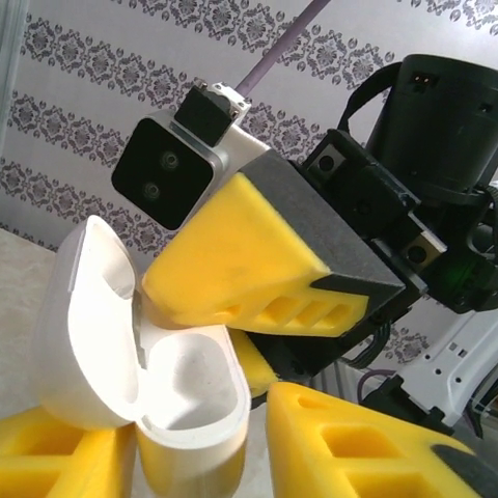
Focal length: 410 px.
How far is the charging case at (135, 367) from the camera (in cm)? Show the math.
Actual size ≈ 4.8 cm
Opposite edges: (47, 290), (243, 463)
Size in the image = √((243 - 47)² + (463 - 290)²) = 261 px
Depth = focal length · actual size / size in the image = 410 · 4.8 / 261 = 7.5 cm
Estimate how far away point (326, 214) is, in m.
0.111
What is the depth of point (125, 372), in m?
0.074
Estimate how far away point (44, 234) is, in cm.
83.9
